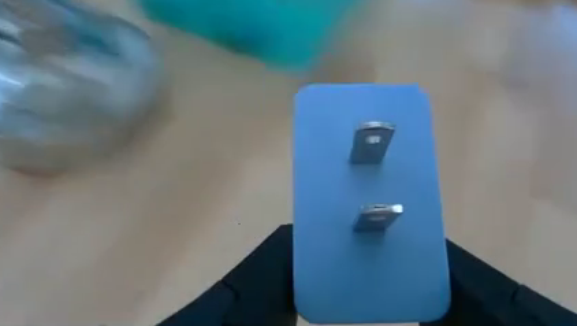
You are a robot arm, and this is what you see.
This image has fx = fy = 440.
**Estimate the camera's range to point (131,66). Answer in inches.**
~11.9in

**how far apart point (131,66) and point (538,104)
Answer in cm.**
~31.0cm

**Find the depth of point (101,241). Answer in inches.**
~10.4in

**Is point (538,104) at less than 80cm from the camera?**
Yes

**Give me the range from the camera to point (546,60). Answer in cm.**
~37.8cm

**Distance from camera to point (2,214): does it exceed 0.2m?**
Yes

